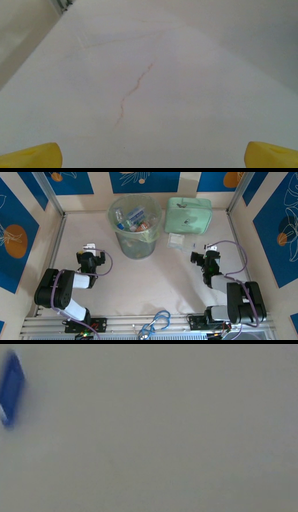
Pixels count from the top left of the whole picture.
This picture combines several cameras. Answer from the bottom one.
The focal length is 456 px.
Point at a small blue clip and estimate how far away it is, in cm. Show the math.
Pixel: (9, 386)
Edge pixels: (1, 422), (17, 357)
Apparent span = sqrt((17 - 1)^2 + (422 - 357)^2) = 67 px
Real span: about 2.8 cm
Distance from the camera = focal length * real span / apparent span = 456 * 2.8 / 67 = 19.1 cm
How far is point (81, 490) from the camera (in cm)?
16.8
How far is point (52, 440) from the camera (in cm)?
17.8
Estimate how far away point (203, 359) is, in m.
0.199
